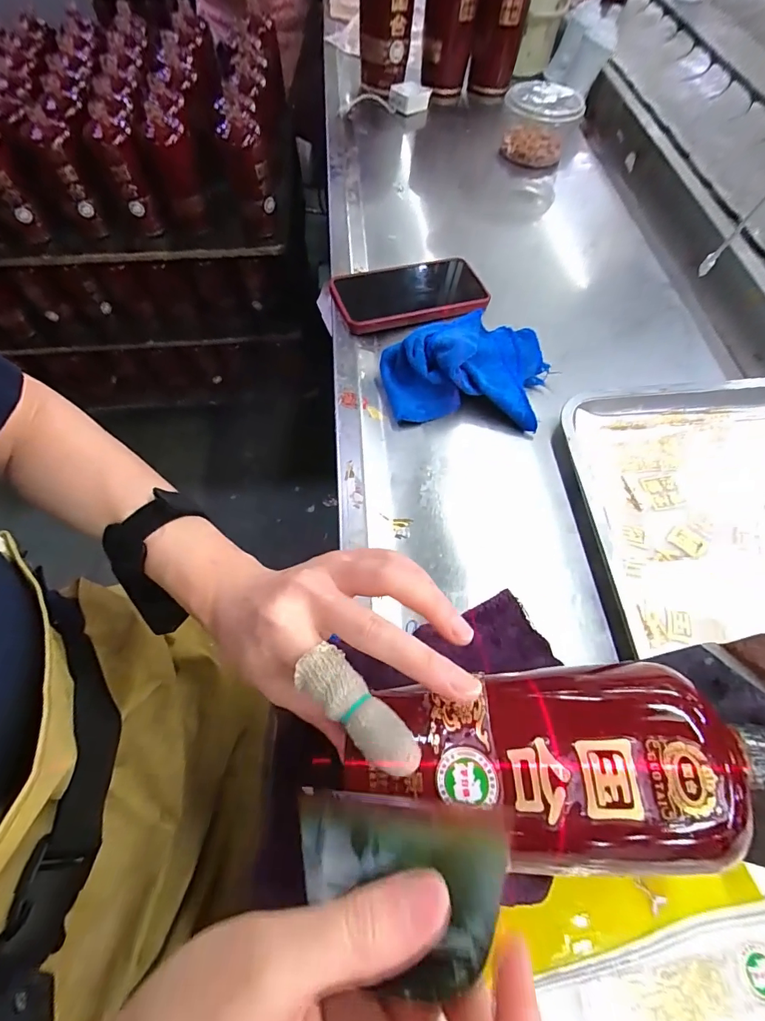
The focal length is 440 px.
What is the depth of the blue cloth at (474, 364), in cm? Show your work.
Edge pixels: (379, 371), (549, 371)
Actual size ≈ 16.1 cm
Size in pixels = 549 − 379 = 170 px
Distance from the camera = focal length × actual size / size in pixels = 440 × 16.1 / 170 = 41.7 cm
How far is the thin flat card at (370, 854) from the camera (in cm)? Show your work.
Edge pixels: (302, 868), (508, 868)
Actual size ≈ 7.8 cm
Size in pixels = 508 − 302 = 206 px
Distance from the camera = focal length × actual size / size in pixels = 440 × 7.8 / 206 = 16.7 cm
